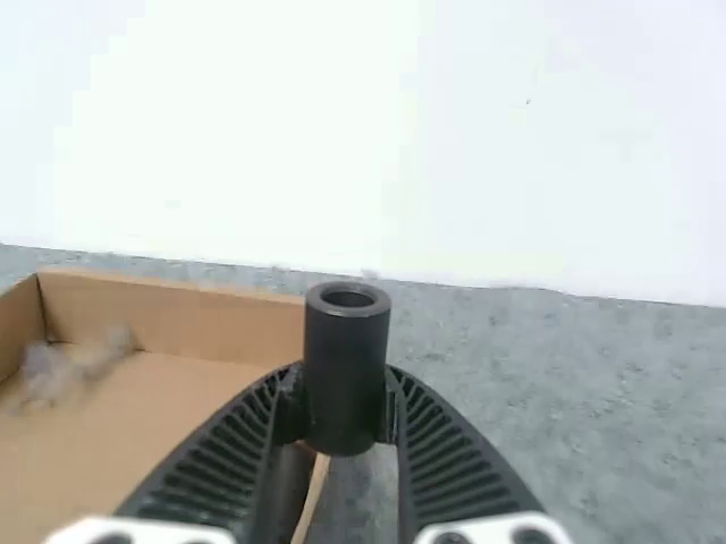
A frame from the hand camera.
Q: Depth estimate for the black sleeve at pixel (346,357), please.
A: Around 105 millimeters.
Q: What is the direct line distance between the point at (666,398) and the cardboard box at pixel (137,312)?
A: Approximately 272 millimeters.
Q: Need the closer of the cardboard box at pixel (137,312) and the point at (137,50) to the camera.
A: The cardboard box at pixel (137,312), by the look of it.
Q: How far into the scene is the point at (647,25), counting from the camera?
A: About 289 millimeters.
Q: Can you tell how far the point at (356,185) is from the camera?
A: 344 millimeters or so.
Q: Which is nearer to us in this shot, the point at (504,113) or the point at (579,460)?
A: Closer: the point at (579,460)
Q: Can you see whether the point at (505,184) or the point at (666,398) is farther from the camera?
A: The more distant is the point at (505,184).
